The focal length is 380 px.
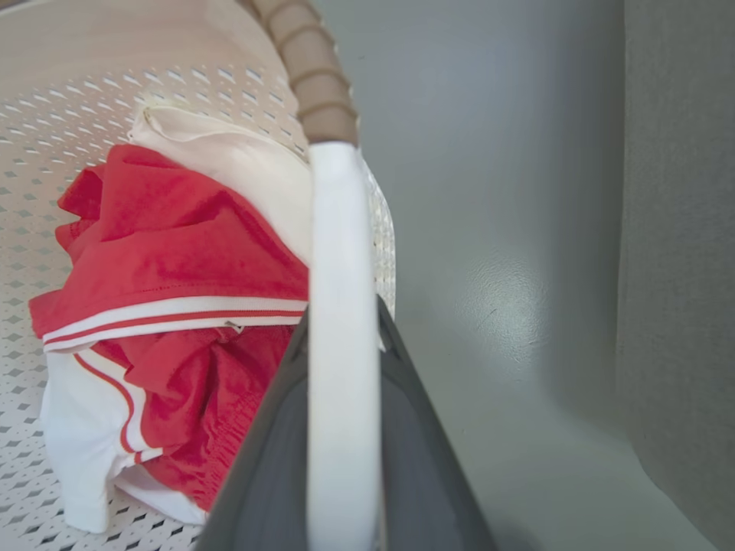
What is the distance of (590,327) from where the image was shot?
362 mm

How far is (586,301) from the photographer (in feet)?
1.194

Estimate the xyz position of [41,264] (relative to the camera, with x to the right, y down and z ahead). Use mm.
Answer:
(-211, -7, 222)

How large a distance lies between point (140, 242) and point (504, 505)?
386mm

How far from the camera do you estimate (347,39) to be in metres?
0.438

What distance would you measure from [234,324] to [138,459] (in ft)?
0.274

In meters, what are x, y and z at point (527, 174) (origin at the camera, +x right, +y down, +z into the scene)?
(0.157, -0.099, 0.383)

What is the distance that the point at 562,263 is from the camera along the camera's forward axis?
37.0 centimetres

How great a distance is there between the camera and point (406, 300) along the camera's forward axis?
0.401m

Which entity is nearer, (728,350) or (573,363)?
(728,350)

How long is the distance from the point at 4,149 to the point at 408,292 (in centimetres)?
33.7

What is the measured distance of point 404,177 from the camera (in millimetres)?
406

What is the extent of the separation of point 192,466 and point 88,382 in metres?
0.068

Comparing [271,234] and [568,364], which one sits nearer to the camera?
[271,234]

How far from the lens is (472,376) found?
0.378 meters

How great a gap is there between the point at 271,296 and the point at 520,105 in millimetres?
348

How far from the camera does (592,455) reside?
353mm

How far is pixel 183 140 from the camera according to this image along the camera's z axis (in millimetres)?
172

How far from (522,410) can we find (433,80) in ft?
1.144

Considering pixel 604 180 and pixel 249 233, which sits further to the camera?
pixel 604 180

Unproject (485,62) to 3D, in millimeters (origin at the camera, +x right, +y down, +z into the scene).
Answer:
(124, -223, 401)
